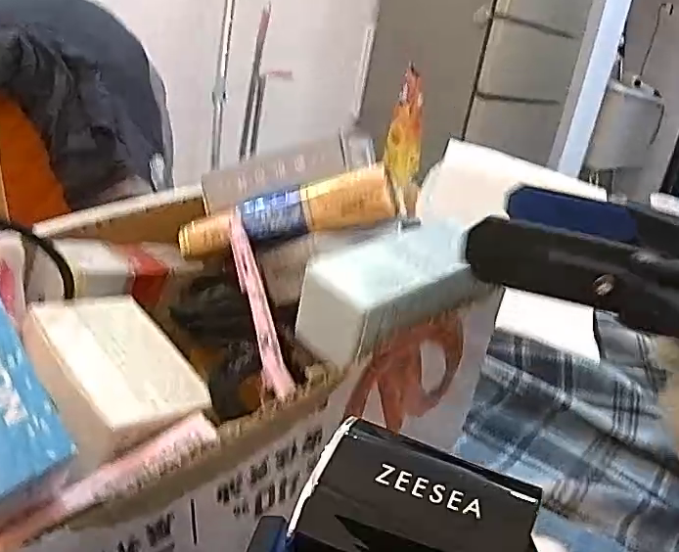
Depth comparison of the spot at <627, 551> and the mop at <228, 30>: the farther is the mop at <228, 30>.
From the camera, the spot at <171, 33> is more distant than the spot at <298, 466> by 127.7 cm.
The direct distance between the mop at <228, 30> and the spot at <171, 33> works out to 15.1 cm.
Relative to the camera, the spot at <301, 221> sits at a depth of 22.9 cm.
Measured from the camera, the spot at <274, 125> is 182.6 cm away.
